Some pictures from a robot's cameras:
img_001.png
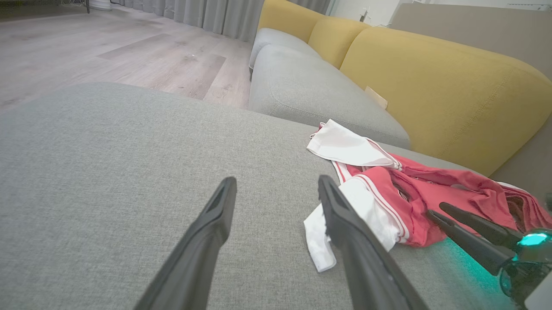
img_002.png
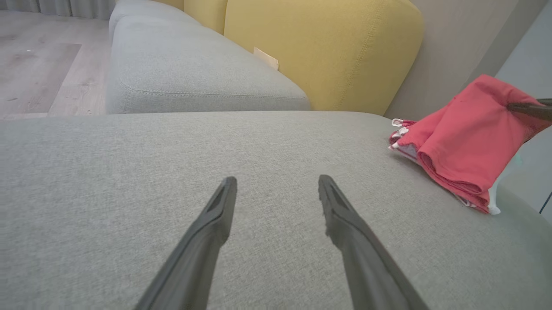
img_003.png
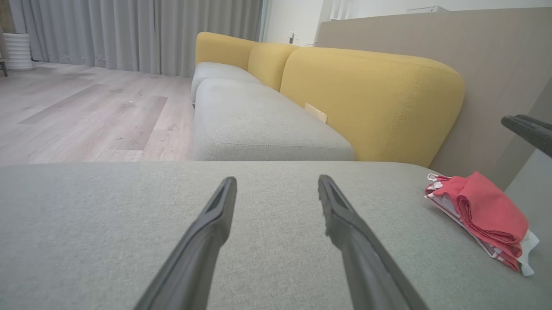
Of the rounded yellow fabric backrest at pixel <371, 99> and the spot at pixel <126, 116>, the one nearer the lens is the rounded yellow fabric backrest at pixel <371, 99>.
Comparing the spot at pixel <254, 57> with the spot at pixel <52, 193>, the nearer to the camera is the spot at pixel <52, 193>.
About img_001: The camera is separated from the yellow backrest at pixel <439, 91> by 73.3cm.
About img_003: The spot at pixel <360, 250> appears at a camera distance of 6.5cm.
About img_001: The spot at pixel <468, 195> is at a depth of 34.6cm.
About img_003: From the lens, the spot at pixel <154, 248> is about 22.1cm away.
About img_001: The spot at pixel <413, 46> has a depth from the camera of 92.0cm.
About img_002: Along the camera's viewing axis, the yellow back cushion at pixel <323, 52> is 69.7cm out.
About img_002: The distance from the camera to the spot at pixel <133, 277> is 12.4cm.
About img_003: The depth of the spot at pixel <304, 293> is 20.8cm.
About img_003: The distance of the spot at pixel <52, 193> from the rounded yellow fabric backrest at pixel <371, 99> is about 88.8cm.
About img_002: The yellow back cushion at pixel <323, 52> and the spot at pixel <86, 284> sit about 78.0cm from each other.
